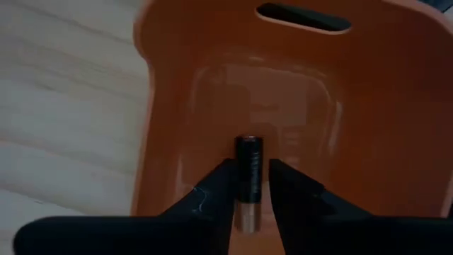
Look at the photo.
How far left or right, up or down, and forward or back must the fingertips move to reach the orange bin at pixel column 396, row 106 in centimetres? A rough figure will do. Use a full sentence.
Along the gripper's own axes, the orange bin is offset from the fingertips by 6 cm to the right, 3 cm up and 1 cm back.
